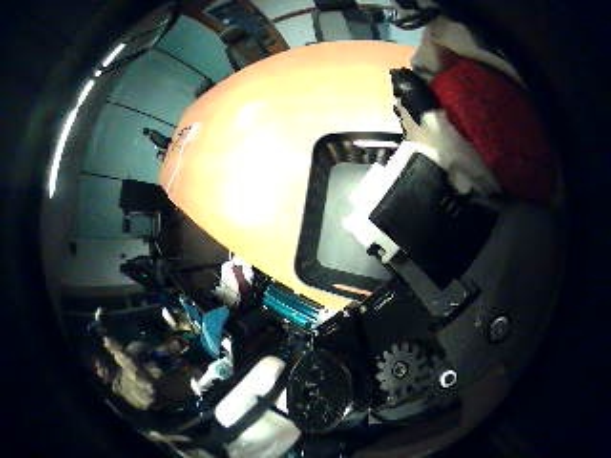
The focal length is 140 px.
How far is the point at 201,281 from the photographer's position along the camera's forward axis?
6.936 ft

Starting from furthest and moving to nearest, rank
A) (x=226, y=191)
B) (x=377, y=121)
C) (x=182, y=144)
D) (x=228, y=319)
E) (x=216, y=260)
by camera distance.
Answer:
(x=216, y=260)
(x=182, y=144)
(x=226, y=191)
(x=228, y=319)
(x=377, y=121)

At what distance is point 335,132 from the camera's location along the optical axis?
0.988ft

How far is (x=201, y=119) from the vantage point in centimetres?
97.1

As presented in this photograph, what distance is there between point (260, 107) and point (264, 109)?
47mm

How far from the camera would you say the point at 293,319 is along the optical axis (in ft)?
1.659

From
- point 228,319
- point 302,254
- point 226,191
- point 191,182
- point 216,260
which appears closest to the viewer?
point 302,254

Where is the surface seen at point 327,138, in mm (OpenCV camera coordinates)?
(60, -217, 323)

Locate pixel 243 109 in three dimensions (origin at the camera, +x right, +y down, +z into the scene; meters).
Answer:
(-0.369, -0.708, 0.684)

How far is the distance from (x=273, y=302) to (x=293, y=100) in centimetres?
92.0

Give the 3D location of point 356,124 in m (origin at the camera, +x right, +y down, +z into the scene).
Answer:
(0.184, -0.351, 0.420)

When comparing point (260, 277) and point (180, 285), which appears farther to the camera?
point (260, 277)

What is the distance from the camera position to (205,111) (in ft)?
3.178

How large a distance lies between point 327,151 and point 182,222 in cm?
344.4

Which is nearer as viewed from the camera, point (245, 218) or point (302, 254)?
point (302, 254)

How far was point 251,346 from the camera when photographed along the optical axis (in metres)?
0.521

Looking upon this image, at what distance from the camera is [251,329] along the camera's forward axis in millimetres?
541

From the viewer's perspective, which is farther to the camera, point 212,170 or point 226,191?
point 212,170

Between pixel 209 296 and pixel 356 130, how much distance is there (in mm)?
1731

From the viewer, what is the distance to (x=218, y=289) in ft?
3.891

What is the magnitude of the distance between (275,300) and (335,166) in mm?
554

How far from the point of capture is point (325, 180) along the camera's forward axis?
0.416 m

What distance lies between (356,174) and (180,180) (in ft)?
4.451
